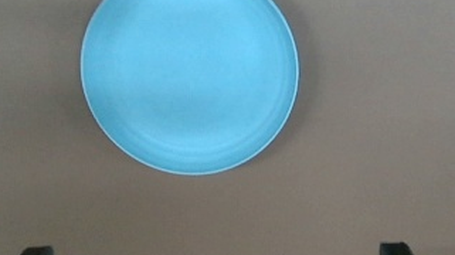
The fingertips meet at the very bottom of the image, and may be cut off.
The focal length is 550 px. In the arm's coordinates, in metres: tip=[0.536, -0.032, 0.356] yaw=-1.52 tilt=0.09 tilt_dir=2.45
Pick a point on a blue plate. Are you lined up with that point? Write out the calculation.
Blue plate: pixel (189, 67)
Where the gripper would land: (263, 45)
Gap right in the picture ≈ -0.071 m
Gap up in the picture ≈ -0.020 m
Picture right, in the arm's axes = (cos(yaw), sin(yaw)) = (cos(-1.52), sin(-1.52)) = (0.051, -0.999)
Picture up, in the arm's axes = (-sin(yaw), cos(yaw)) = (0.999, 0.051)
Move = gap right × picture right + gap up × picture up = -0.071 × (0.051, -0.999) + (-0.020) × (0.999, 0.051) = (-0.024, 0.070) m
New position = tip + move = (0.536, -0.032) + (-0.024, 0.070) = (0.512, 0.038) m
Distance to move = √((-0.024)² + 0.070²) = 0.074 m
Lined up (within 0.02 m)? 0.074 ≥ 0.02, so no
